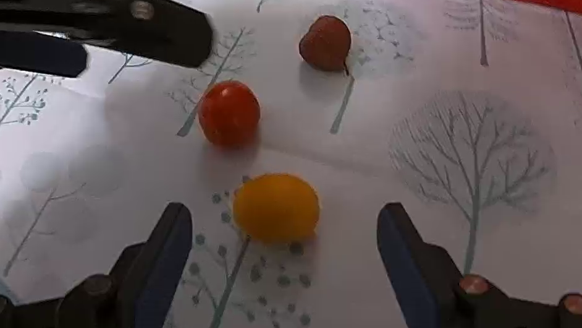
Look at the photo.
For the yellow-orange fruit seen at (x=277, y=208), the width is 0.04m.
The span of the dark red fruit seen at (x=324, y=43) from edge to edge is 0.03m.
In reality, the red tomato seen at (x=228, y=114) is 0.03m wide.
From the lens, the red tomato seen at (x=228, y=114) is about 0.19m away.
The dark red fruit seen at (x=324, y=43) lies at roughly 0.22m from the camera.
